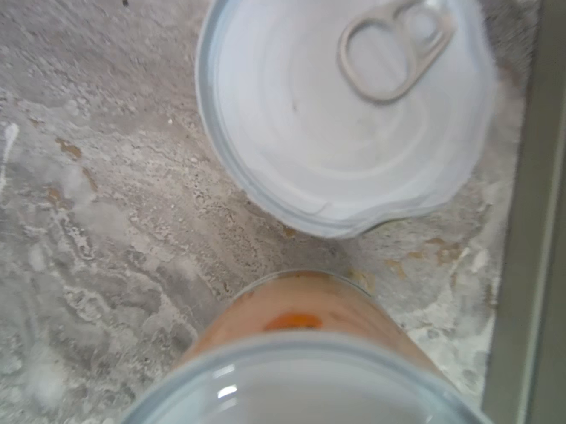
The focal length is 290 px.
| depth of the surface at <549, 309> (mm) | 111 |
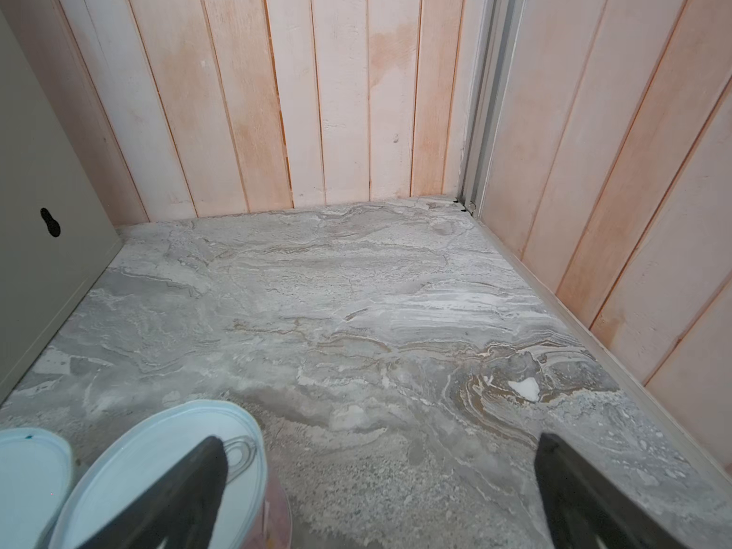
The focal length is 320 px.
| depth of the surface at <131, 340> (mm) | 270 |
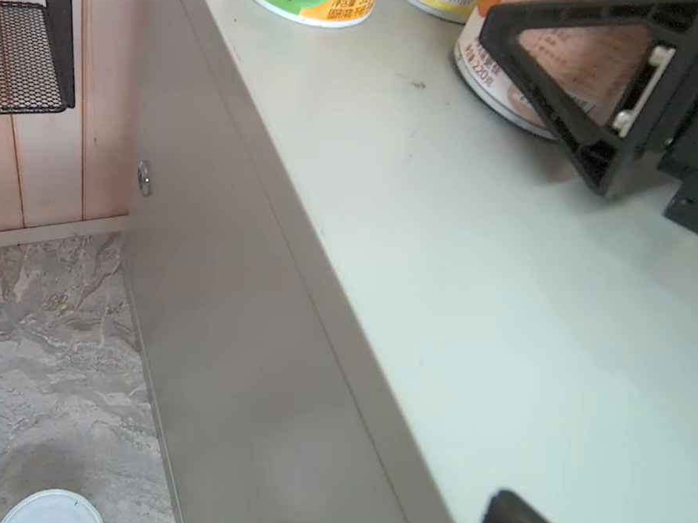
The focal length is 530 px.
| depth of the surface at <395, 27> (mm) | 265 |
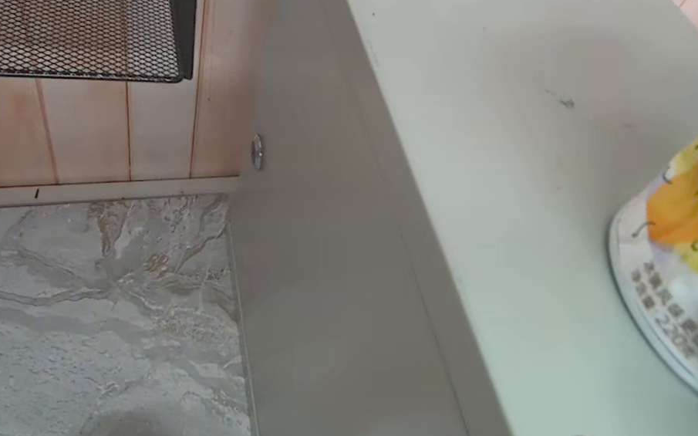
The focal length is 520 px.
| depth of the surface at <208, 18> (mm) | 441 |
